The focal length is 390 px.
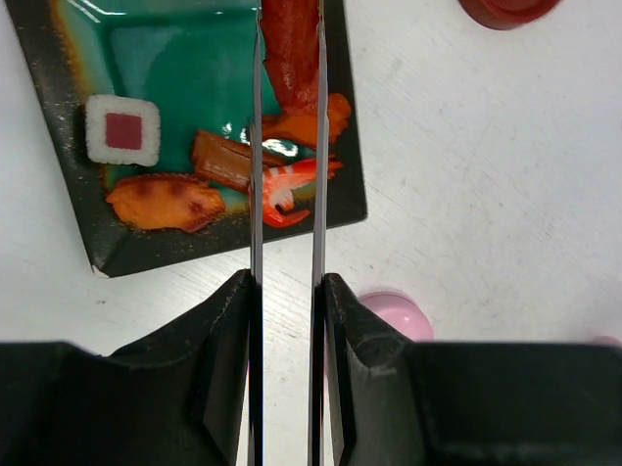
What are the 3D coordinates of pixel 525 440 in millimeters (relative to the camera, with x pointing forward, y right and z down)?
(29, 16, 16)

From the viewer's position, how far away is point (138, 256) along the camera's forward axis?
0.878 feet

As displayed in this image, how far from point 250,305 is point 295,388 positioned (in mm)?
265

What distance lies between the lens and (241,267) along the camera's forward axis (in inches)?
12.46

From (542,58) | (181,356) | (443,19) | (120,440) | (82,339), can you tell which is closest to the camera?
(120,440)

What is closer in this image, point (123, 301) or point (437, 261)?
point (123, 301)

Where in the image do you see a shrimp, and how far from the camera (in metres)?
[289,185], 0.277 metres

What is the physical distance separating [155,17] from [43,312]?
8.86 inches

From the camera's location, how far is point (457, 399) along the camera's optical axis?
0.101 ft

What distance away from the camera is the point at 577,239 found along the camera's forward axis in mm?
423

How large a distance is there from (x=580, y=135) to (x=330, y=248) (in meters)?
0.284

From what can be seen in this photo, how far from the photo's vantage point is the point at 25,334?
0.279m

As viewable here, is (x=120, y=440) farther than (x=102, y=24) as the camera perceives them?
No

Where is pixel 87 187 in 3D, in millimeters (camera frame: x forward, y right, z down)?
(249, -147, -30)

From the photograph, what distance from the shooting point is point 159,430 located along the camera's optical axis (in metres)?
0.055

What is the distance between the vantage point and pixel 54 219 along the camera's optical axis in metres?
0.267

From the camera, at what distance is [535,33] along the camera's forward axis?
13.75 inches

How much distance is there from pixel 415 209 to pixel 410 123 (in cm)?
7.6

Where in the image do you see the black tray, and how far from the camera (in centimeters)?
(352,146), 29.3 centimeters
